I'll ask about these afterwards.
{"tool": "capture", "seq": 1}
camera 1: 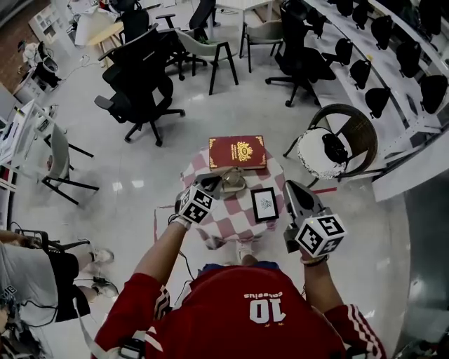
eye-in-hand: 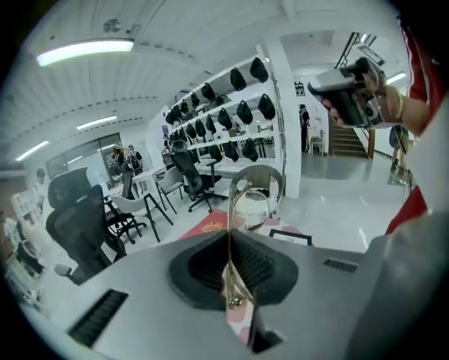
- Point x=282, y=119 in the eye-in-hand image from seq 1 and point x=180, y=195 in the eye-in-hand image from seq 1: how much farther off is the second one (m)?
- About 0.98 m.
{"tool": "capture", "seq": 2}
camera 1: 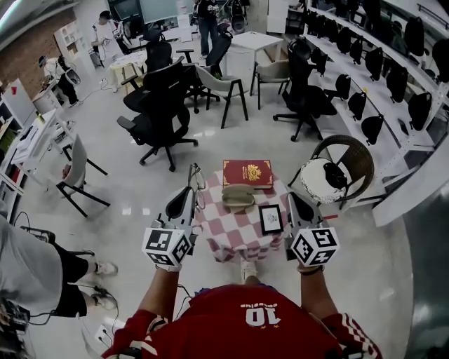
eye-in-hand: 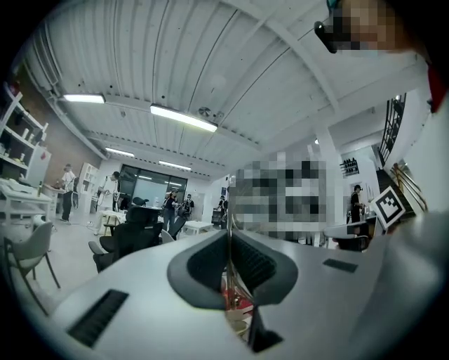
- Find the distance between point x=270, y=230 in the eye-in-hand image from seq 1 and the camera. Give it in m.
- The camera is 0.38 m from point x=270, y=230 in the eye-in-hand image from seq 1.
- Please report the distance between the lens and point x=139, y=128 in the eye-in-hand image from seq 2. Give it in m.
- Looks like 2.17 m.
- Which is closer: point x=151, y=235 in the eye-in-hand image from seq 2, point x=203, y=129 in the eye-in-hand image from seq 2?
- Point x=151, y=235 in the eye-in-hand image from seq 2.
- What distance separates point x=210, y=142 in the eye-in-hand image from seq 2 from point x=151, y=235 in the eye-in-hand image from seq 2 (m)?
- They're about 2.53 m apart.
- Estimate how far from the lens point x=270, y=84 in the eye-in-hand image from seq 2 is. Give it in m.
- Roughly 1.19 m.
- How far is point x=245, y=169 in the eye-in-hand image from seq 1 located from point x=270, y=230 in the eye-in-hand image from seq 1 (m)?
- Straight line: 0.92 m.
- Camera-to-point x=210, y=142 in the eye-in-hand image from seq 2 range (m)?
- Close to 2.81 m.
